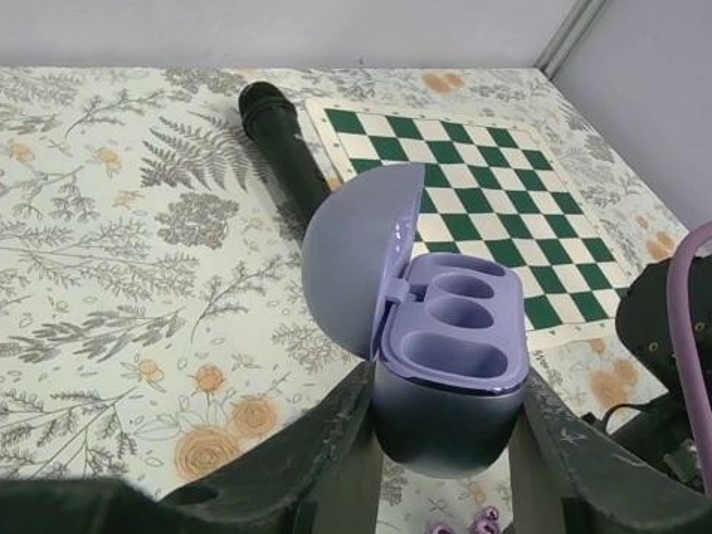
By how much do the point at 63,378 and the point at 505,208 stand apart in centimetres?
46.6

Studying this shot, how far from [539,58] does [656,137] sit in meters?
0.22

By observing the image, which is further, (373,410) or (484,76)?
(484,76)

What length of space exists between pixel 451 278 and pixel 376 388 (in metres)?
0.03

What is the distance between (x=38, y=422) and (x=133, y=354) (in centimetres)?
6.9

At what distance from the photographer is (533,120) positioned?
0.87m

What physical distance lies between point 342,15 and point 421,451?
26.36 inches

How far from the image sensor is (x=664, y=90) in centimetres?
86.4

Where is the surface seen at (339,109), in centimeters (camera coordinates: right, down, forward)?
(-1.4, -16.8, 70.5)

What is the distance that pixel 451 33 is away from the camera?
2.710ft

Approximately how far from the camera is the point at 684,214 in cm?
87.5

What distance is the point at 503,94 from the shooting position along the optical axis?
0.88m

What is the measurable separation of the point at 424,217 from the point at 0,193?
0.35 metres

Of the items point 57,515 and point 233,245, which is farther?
point 233,245

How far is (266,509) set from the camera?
0.07m

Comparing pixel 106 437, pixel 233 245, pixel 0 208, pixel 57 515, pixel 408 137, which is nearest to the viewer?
pixel 57 515

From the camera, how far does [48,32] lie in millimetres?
565

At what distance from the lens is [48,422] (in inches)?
15.31

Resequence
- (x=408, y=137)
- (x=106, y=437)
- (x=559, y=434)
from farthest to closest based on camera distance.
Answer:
(x=408, y=137) → (x=106, y=437) → (x=559, y=434)

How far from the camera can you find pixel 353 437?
10.3 centimetres

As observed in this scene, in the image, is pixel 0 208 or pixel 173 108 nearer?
pixel 0 208

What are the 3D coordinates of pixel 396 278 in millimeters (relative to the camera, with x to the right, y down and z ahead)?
(8, 2, 124)

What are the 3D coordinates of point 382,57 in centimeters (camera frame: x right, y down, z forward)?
(3.6, -25.3, 79.2)
